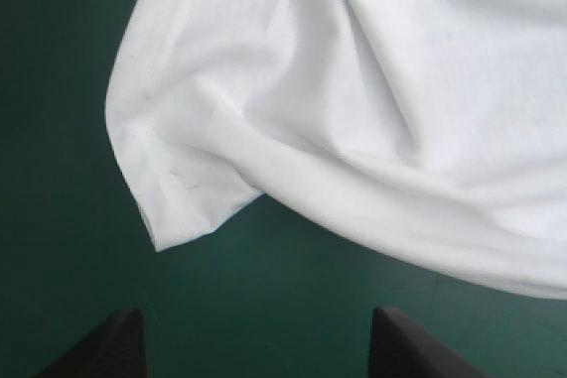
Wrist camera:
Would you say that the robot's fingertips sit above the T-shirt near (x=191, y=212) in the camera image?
no
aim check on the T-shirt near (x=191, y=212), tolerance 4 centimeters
yes
